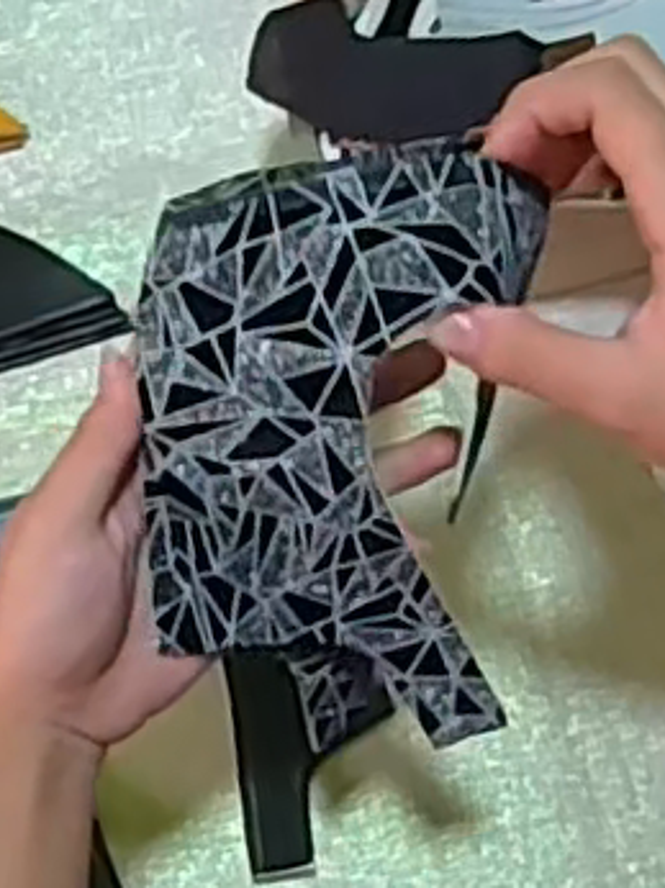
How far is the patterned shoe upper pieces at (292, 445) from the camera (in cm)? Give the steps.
Edges: (370, 148), (323, 749)
Actual size ~ 16.6 cm
Size in the image = sqrt((370 - 323)**2 + (749 - 148)**2) = 603 px
Focal length ~ 1450 px
Distance from the camera = focal length * actual size / size in the image = 1450 * 16.6 / 603 = 39.9 cm
